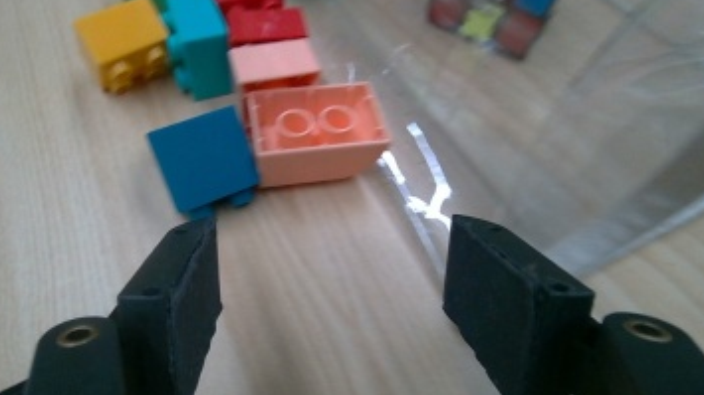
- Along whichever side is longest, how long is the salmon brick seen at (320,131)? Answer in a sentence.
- The span of the salmon brick seen at (320,131) along its longest direction is 5.0 cm.
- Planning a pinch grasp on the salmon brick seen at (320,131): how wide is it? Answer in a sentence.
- Edge to edge, the salmon brick seen at (320,131) spans 3.5 cm.
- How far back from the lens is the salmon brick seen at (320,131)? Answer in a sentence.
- In this image, the depth of the salmon brick seen at (320,131) is roughly 16.0 cm.
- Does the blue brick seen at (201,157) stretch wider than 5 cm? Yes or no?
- no
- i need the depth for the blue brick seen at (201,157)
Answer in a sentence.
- As far as I can tell, the blue brick seen at (201,157) is 14.8 cm from the camera.
